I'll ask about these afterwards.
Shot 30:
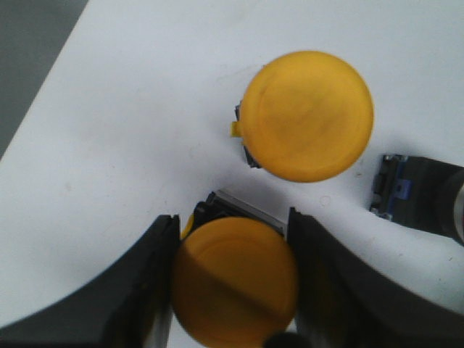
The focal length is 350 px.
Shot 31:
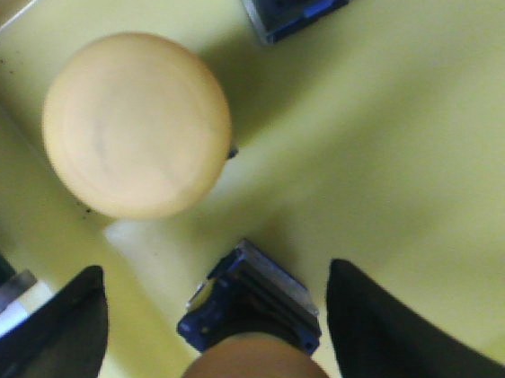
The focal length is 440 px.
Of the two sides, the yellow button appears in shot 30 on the right.
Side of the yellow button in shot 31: left.
